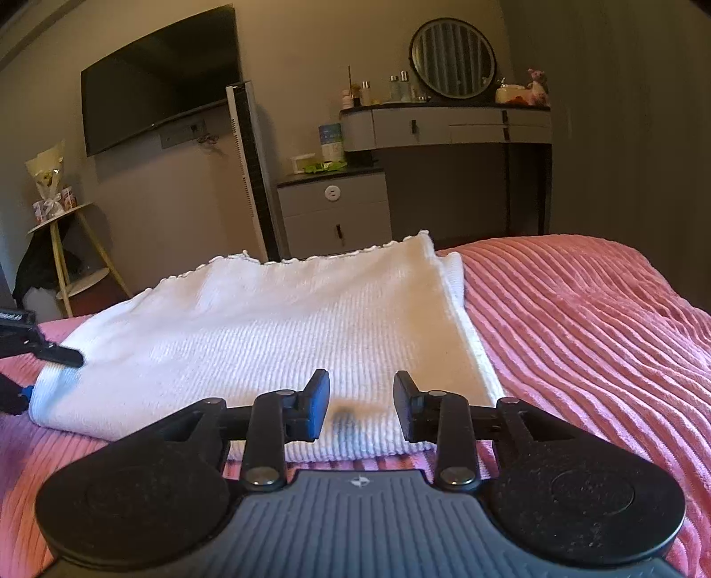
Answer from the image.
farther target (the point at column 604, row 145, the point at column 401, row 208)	point at column 401, row 208
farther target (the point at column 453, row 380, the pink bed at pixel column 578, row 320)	pink bed at pixel column 578, row 320
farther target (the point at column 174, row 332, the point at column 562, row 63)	point at column 562, row 63
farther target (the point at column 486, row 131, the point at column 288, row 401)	point at column 486, row 131
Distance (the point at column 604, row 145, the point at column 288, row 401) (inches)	49.3
